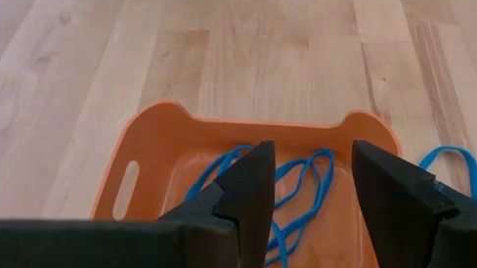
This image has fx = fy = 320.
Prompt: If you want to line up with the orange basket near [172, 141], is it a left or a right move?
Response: left

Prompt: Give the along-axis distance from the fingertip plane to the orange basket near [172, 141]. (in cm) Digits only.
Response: 9.2

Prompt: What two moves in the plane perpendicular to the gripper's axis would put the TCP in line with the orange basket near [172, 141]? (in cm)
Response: left 8.5, down 3.9

